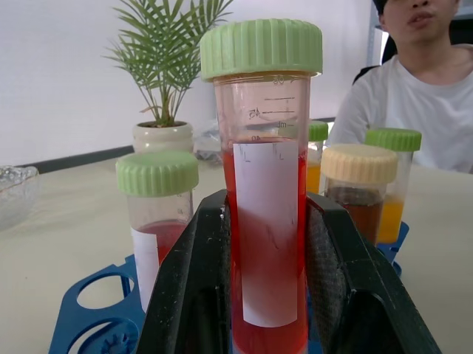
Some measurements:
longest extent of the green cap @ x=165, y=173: 0.03 metres
